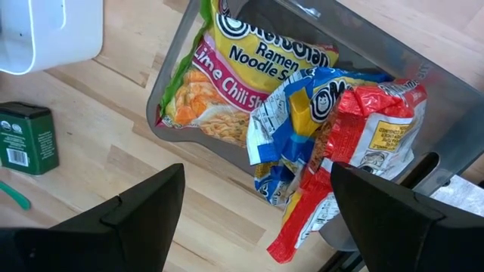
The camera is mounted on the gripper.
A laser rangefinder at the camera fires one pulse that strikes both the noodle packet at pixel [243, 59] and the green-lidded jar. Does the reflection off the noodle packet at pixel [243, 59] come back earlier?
yes
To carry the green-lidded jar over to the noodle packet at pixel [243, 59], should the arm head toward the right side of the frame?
yes
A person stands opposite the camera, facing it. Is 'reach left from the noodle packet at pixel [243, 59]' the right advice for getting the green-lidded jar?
no
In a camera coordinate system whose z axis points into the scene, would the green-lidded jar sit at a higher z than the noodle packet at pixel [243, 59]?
yes
